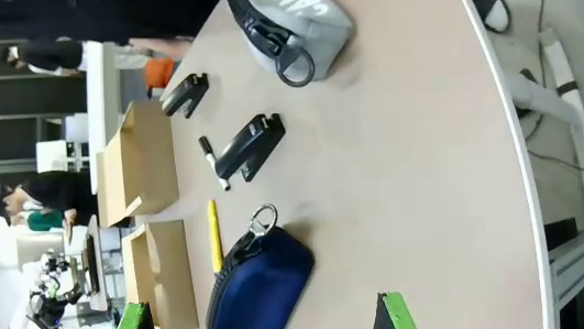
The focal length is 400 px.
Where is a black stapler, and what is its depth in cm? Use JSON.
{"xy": [251, 147], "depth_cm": 50.9}
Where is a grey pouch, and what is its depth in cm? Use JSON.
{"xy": [297, 30], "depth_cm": 34.7}
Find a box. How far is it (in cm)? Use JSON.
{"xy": [155, 253], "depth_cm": 82.7}
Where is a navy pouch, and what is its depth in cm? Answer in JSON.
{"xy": [263, 277], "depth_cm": 45.5}
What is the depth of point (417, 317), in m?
0.323
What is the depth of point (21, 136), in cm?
541.7
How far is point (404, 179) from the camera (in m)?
0.331
